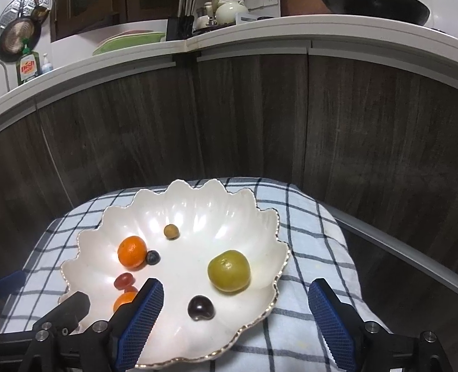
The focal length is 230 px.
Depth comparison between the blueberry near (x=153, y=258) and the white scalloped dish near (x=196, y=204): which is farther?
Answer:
the white scalloped dish
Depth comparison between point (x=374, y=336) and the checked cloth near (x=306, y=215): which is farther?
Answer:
the checked cloth near (x=306, y=215)
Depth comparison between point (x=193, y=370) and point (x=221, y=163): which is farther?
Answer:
point (x=221, y=163)
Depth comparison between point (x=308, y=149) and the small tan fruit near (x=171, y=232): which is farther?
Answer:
point (x=308, y=149)
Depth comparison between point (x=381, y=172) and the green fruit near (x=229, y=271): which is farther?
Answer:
point (x=381, y=172)
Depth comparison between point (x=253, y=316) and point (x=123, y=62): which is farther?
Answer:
point (x=123, y=62)
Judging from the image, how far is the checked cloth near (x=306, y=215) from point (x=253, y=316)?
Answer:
approx. 22.2 cm
